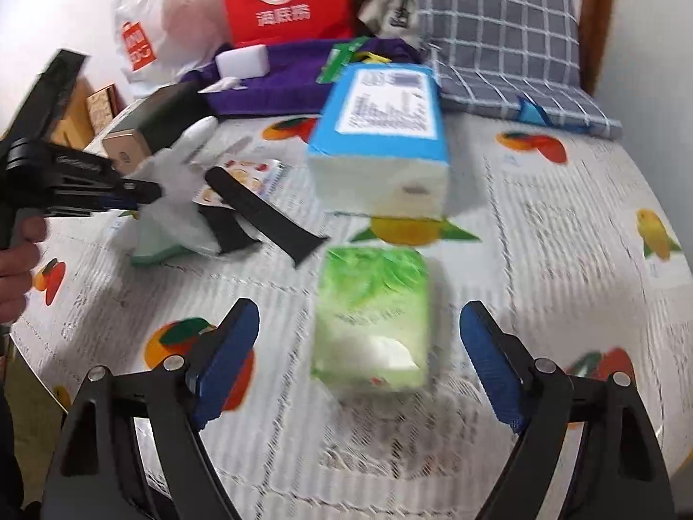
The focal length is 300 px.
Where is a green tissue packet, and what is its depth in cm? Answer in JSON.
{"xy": [373, 323], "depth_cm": 13.1}
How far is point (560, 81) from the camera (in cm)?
35.0
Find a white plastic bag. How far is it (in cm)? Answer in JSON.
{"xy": [165, 36], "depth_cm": 36.1}
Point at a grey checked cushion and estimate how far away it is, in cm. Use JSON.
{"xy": [499, 30], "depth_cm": 33.2}
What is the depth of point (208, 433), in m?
0.117
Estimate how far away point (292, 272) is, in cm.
18.5
